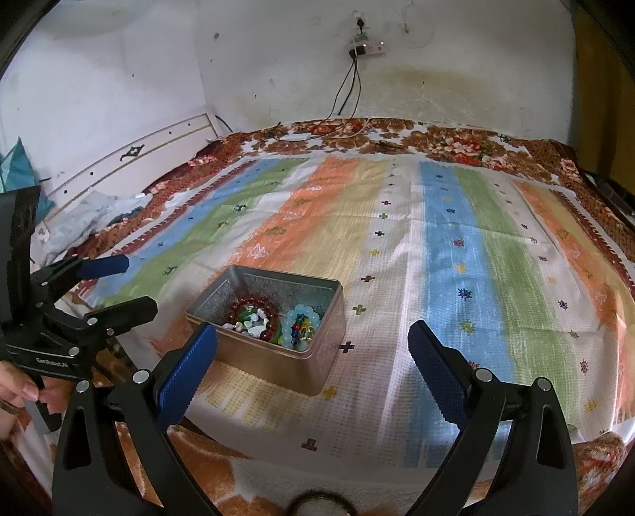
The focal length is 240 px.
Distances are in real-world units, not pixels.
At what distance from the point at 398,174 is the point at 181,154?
42.07 inches

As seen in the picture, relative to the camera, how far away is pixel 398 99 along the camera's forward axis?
90.5 cm

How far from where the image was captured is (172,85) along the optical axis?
913mm

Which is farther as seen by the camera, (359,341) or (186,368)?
(359,341)

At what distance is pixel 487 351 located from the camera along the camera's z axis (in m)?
0.21

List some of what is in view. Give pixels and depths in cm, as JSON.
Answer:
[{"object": "tin", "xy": [270, 329], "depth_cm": 27.0}]

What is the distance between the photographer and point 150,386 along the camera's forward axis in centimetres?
6.0

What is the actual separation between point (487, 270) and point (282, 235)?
362 millimetres

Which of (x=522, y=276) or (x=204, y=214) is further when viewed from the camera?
(x=204, y=214)

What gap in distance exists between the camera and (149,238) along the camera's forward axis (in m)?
0.52

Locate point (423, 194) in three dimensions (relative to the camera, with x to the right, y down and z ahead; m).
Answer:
(0.247, -0.151, 0.510)

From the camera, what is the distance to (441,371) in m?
0.08

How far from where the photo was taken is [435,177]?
60.8cm

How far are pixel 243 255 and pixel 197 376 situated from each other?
1.111 feet

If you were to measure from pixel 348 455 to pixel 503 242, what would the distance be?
16.73 inches

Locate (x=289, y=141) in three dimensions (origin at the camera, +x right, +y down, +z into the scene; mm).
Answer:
(-126, -550, 1031)

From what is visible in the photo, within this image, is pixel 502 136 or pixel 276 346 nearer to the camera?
pixel 276 346

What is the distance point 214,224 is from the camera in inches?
20.39
